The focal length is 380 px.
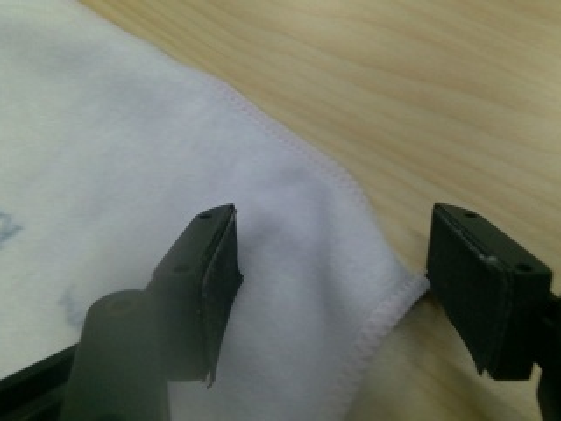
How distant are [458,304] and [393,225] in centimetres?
3.9

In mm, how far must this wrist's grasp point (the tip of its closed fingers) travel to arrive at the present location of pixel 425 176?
37

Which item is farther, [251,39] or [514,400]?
[251,39]

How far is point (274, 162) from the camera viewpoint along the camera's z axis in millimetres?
126

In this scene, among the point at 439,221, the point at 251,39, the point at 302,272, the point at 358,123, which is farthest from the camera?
the point at 251,39

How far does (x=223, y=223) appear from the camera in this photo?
0.088 m

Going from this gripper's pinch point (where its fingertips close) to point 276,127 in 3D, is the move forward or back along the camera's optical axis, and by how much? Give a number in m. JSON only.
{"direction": "forward", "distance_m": 0.020}

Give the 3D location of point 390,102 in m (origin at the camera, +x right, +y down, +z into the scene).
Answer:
(0.039, -0.038, 0.133)

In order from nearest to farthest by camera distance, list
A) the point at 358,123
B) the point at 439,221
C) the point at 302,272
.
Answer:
the point at 439,221 → the point at 302,272 → the point at 358,123

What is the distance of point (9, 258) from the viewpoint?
0.125 meters

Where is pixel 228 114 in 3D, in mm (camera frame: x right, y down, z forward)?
(-18, -34, 136)

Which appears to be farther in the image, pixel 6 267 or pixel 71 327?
pixel 6 267

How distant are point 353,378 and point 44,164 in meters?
0.121

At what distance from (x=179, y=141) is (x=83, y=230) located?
43mm

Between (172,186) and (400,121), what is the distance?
3.15 inches

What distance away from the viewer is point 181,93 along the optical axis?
0.142 metres

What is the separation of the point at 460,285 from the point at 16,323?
0.109 metres

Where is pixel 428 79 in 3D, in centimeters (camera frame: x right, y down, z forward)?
(5.4, -4.8, 13.6)

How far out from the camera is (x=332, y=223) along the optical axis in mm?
114

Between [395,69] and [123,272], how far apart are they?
11.4 cm

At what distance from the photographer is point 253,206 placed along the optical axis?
4.70 inches

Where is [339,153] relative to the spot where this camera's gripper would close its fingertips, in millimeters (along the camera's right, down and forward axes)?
(5, -25, 14)

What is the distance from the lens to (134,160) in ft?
0.432

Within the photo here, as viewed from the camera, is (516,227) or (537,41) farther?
(537,41)

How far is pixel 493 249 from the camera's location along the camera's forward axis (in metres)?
0.069

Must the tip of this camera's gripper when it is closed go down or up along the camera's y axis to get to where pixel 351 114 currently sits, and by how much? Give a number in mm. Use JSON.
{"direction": "up", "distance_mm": 40}

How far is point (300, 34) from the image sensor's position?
5.93 inches
